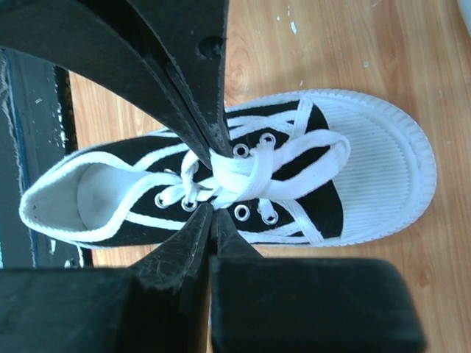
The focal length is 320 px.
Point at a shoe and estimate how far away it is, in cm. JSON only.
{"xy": [332, 162], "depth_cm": 14.9}
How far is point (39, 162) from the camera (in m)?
0.316
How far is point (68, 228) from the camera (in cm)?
20.6
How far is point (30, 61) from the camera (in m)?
0.320
